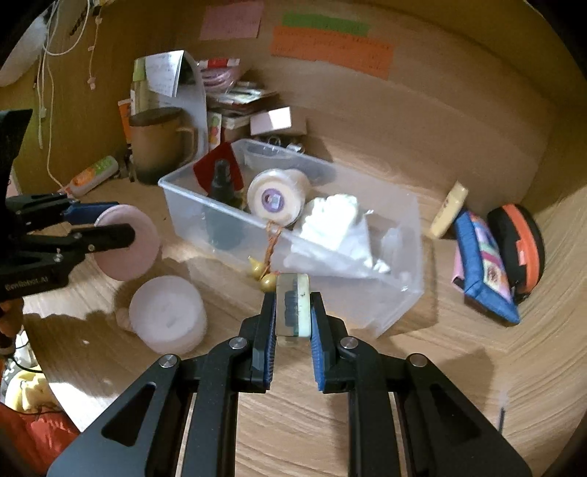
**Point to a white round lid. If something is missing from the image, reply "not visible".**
(167, 312)

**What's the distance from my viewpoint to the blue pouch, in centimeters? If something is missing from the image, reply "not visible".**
About 21.2 cm.

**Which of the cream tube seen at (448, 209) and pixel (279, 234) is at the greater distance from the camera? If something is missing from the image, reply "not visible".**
The cream tube seen at (448, 209).

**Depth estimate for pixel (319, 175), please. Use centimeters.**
About 28.9 cm.

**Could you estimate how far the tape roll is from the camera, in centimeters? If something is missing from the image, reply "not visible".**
About 25.7 cm.

